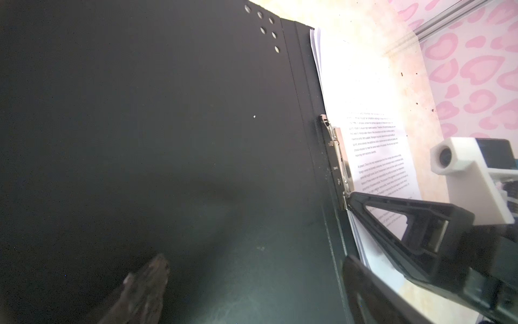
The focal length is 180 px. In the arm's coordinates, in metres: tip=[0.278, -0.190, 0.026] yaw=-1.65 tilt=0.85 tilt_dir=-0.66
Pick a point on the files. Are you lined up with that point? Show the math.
Files: pixel (372, 140)
Where the gripper would land, going straight down: (227, 253)
Error right in the picture ≈ 0.220 m
Error up in the picture ≈ 0.109 m
Picture right, in the arm's axes = (cos(yaw), sin(yaw)) = (cos(-1.65), sin(-1.65)) = (-0.079, -0.997)
Picture up, in the arm's axes = (-sin(yaw), cos(yaw)) = (0.997, -0.079)
Move = error right × picture right + error up × picture up = 0.220 × (-0.079, -0.997) + 0.109 × (0.997, -0.079) = (0.091, -0.228) m
New position = tip + move = (0.278, -0.190) + (0.091, -0.228) = (0.369, -0.418) m
Distance to move = √(0.091² + (-0.228)²) = 0.245 m
Lined up (within 0.02 m)? 0.245 ≥ 0.02, so no
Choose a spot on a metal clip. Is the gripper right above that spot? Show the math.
Metal clip: pixel (336, 165)
Where the gripper would land, going straight down: (227, 253)
Error right in the picture ≈ 0.127 m
Error up in the picture ≈ 0.066 m
Picture right, in the arm's axes = (cos(yaw), sin(yaw)) = (cos(-1.65), sin(-1.65)) = (-0.079, -0.997)
Picture up, in the arm's axes = (-sin(yaw), cos(yaw)) = (0.997, -0.079)
Move = error right × picture right + error up × picture up = 0.127 × (-0.079, -0.997) + 0.066 × (0.997, -0.079) = (0.056, -0.132) m
New position = tip + move = (0.278, -0.190) + (0.056, -0.132) = (0.334, -0.322) m
Distance to move = √(0.056² + (-0.132)²) = 0.143 m
Lined up (within 0.02 m)? 0.143 ≥ 0.02, so no
